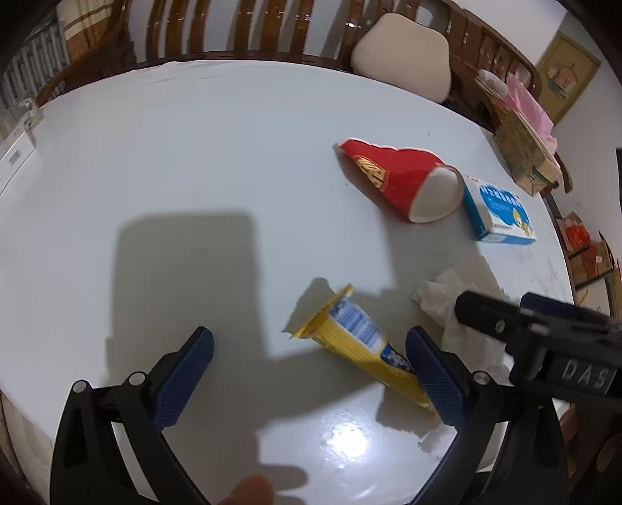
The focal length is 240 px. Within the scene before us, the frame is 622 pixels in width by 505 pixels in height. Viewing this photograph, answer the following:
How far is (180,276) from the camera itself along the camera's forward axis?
4.75 inches

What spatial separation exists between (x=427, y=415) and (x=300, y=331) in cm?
10.0

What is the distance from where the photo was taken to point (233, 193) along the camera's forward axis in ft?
0.482

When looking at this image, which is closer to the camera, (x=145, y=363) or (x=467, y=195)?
(x=145, y=363)

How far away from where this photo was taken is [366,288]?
13.8 cm

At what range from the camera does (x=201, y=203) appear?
140 mm

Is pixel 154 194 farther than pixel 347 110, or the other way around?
pixel 347 110

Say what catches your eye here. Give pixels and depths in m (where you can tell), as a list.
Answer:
- white round table (194, 155): 0.155 m
- crushed red paper cup (400, 181): 0.137 m
- yellow wrapper (366, 345): 0.100 m
- beige cushion (404, 54)
- blue-and-white medicine box (499, 213): 0.164 m
- crumpled white tissue (443, 298): 0.124 m

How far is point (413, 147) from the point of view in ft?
0.682

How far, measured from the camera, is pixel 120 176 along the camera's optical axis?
0.137 m

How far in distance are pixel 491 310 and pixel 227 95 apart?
0.279m

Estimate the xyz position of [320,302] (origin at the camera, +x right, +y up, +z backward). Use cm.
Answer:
(0.7, -2.2, -13.0)

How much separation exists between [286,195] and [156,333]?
0.383ft

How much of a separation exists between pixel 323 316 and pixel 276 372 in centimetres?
3.9

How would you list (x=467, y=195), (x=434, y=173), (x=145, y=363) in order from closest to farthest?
(x=145, y=363)
(x=434, y=173)
(x=467, y=195)

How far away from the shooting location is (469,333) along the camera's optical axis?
0.106 metres

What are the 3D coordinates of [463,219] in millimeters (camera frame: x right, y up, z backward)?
(139, 38, -180)

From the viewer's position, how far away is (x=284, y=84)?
8.57 inches
